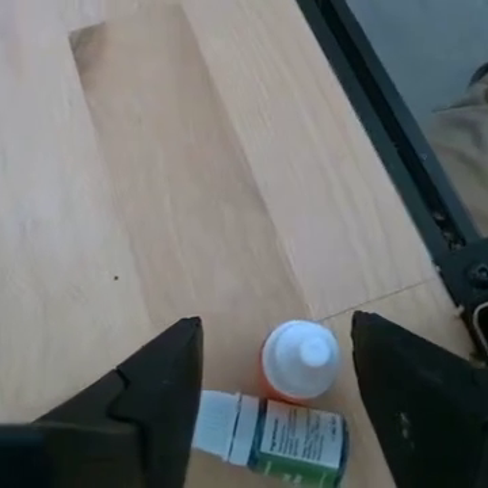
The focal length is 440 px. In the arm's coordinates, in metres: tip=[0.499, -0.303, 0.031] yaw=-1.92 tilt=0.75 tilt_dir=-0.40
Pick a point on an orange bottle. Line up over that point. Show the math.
Orange bottle: at (300, 361)
Where the gripper would land: (265, 342)
Offset right in the picture ≈ 0.003 m
Offset up in the picture ≈ -0.011 m
Picture right, in the arm's axes = (cos(yaw), sin(yaw)) = (cos(-1.92), sin(-1.92)) = (-0.342, -0.940)
Picture up, in the arm's axes = (-sin(yaw), cos(yaw)) = (0.940, -0.342)
Move = offset right · picture right + offset up · picture up = 0.003 · (-0.342, -0.940) + (-0.011) · (0.940, -0.342) = (-0.011, 0.001) m
Goal = tip + move = (0.499, -0.303) + (-0.011, 0.001) = (0.488, -0.302) m
Length of the move = √((-0.011)² + 0.001²) = 0.011 m
Lined up already (within 0.02 m)? 0.011 < 0.02, so yes
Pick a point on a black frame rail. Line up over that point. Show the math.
Black frame rail: at (393, 149)
Where the gripper would land: (265, 342)
Offset right in the picture ≈ 0.046 m
Offset up in the picture ≈ 0.066 m
Picture right, in the arm's axes = (cos(yaw), sin(yaw)) = (cos(-1.92), sin(-1.92)) = (-0.342, -0.940)
Picture up, in the arm's axes = (-sin(yaw), cos(yaw)) = (0.940, -0.342)
Move = offset right · picture right + offset up · picture up = 0.046 · (-0.342, -0.940) + 0.066 · (0.940, -0.342) = (0.046, -0.066) m
Goal = tip + move = (0.499, -0.303) + (0.046, -0.066) = (0.545, -0.369) m
Length of the move = √(0.046² + (-0.066)²) = 0.080 m
Lined up already (within 0.02 m)? 0.080 ≥ 0.02, so no
